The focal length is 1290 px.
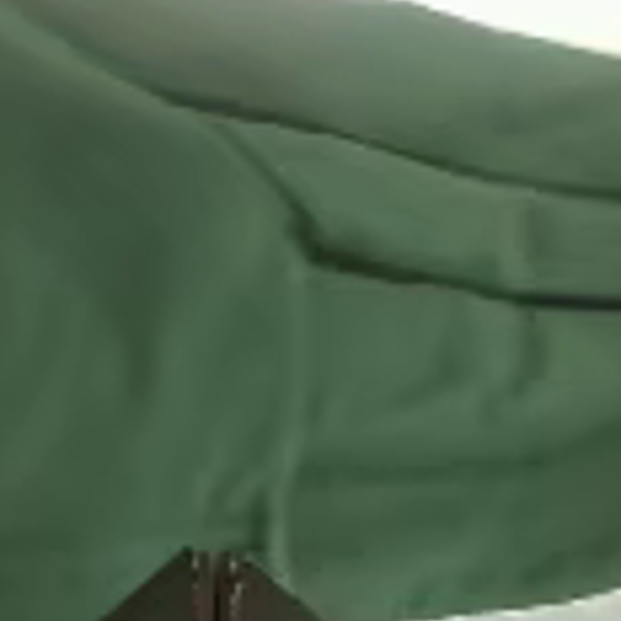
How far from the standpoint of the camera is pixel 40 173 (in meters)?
0.295

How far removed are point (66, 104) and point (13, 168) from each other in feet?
0.070

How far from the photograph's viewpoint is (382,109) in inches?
14.32

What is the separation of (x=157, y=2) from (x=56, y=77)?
0.035 m

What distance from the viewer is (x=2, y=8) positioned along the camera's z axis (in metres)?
0.293

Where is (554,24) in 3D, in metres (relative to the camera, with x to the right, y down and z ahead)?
(0.075, -0.088, 0.410)

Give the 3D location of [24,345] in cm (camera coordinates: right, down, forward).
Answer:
(-6.5, 0.8, 28.8)

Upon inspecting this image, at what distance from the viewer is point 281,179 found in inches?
13.14

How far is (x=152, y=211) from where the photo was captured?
31.0 cm

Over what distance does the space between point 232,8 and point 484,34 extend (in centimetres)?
9.1

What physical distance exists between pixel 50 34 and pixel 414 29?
0.115 m

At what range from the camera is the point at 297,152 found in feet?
1.113

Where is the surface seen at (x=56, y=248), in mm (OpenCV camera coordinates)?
(-58, -14, 295)

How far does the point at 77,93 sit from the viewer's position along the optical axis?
30.3 centimetres

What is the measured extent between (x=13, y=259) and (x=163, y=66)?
0.215ft

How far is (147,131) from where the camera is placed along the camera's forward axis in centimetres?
31.2

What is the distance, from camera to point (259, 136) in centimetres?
33.3
